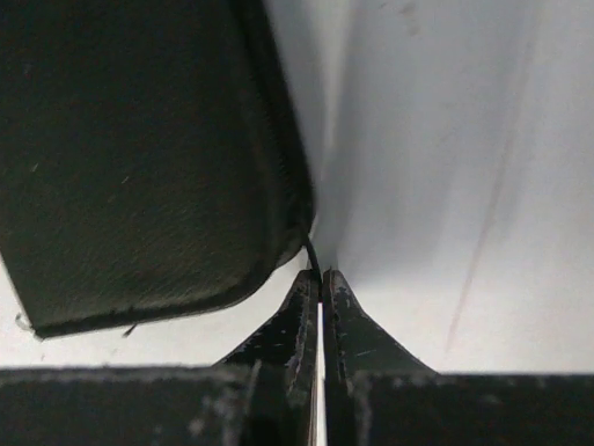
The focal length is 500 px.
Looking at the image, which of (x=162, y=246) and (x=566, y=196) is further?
(x=162, y=246)

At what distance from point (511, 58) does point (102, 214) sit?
120mm

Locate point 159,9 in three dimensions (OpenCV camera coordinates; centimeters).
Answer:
(-3.6, -5.6, 13.2)

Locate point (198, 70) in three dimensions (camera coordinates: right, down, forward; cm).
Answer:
(-2.6, -4.0, 13.3)

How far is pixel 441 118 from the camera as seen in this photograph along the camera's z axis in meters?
0.13

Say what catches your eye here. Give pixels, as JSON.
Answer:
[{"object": "thin black strand", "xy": [310, 251]}]

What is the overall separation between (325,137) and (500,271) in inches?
2.43

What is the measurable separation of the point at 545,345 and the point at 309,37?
0.11 metres

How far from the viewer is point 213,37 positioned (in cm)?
13.0

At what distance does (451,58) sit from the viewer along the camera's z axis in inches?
4.90

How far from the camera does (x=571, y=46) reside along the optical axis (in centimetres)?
11.5

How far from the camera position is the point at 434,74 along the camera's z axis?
0.13m

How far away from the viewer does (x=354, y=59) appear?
0.432 feet

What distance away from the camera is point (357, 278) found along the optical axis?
0.15 meters

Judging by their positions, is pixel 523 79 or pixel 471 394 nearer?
pixel 471 394

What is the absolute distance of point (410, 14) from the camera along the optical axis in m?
0.12

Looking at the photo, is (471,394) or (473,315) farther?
(473,315)

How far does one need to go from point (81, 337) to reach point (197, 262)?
0.07m
